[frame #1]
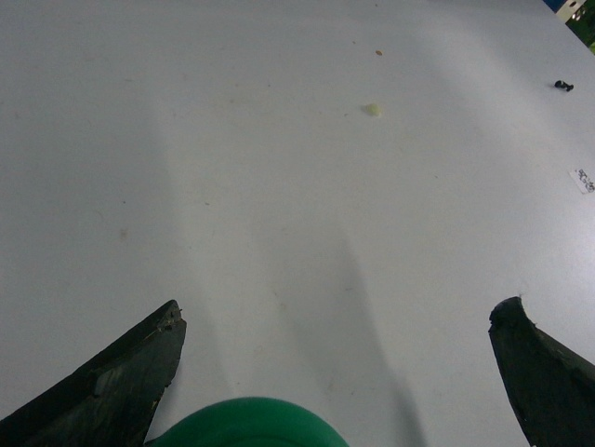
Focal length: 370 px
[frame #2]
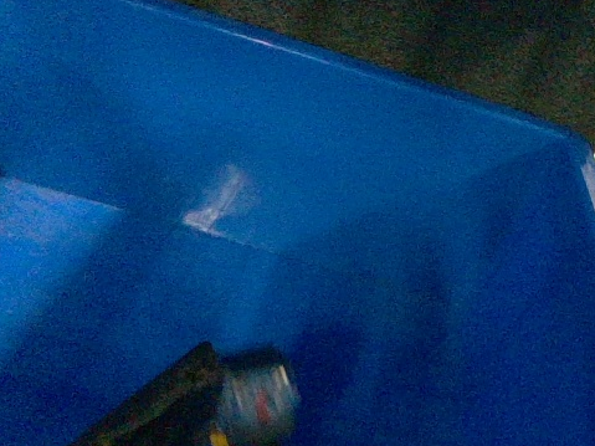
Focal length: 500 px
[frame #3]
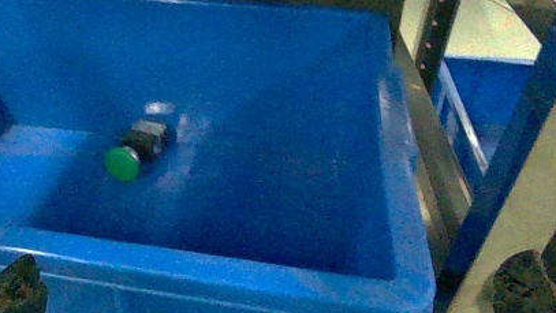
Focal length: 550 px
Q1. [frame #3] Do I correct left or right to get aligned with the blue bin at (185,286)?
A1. Left

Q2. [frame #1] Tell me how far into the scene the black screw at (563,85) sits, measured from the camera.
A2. About 11.9 in

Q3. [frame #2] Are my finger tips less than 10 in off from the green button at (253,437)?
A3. Yes

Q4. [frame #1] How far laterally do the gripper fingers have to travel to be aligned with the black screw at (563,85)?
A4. 7.9 in right

